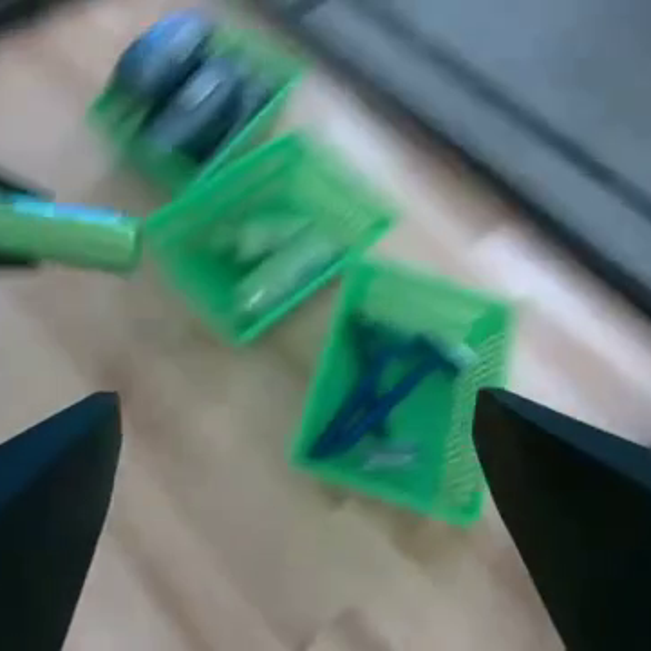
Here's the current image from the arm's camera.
how much further does the gripper need to advance to be level with the green bottle located at [8, 225]
A. 127 millimetres B. 209 millimetres
Answer: A.
Please state the horizontal and vertical adjustment that aligns the gripper's axis with the green bottle located at [8, 225].
A. left: 105 millimetres / up: 11 millimetres B. right: 105 millimetres / up: 11 millimetres
Answer: A.
gripper pushed 700 millimetres where it points... still short of the green basket located at [288, 179]?
A. No B. Yes
Answer: A.
